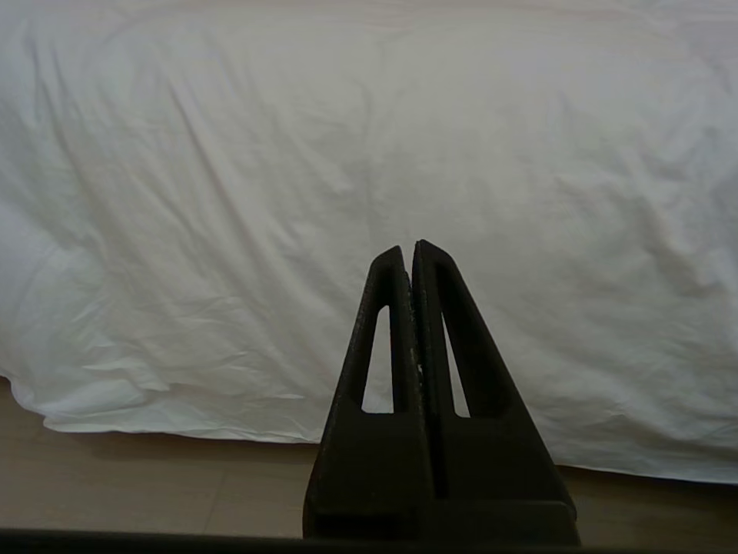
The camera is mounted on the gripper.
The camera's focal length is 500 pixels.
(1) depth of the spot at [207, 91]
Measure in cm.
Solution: ~48.3 cm.
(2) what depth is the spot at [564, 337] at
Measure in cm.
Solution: ~49.3 cm.
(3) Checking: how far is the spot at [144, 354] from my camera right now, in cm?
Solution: ~56.3 cm.
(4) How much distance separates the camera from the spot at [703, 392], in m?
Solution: ~0.489 m.
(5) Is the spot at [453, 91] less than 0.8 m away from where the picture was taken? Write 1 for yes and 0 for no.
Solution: 1
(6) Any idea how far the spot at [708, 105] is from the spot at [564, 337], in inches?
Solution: ~9.5 in.
